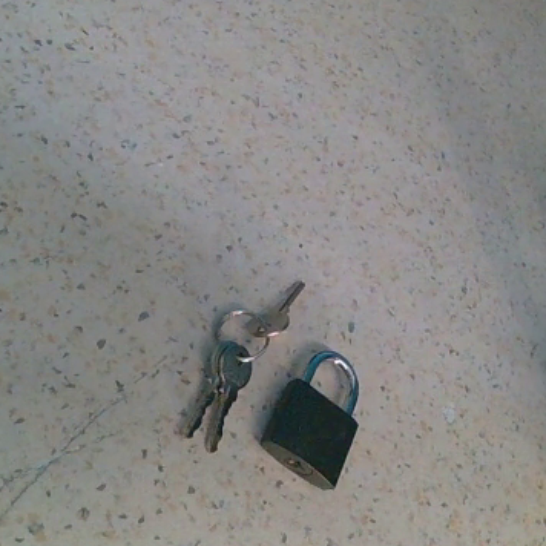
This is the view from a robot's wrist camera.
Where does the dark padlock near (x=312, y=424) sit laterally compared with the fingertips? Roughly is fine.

right 2 centimeters

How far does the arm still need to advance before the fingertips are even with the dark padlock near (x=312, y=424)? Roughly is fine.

11 centimeters

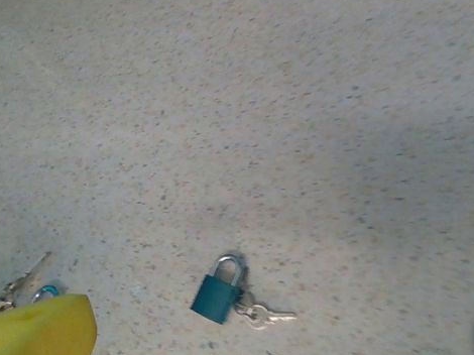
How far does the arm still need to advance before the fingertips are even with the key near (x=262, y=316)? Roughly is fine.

11 centimeters

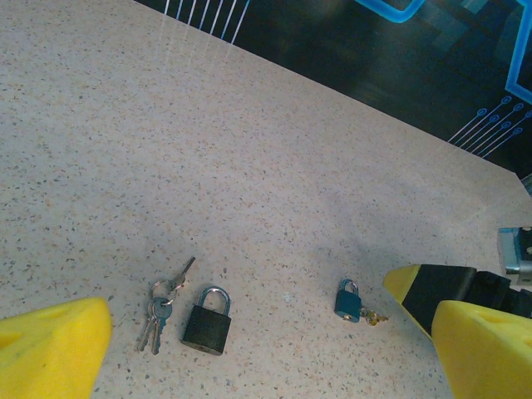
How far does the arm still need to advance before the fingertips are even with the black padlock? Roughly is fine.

11 centimeters

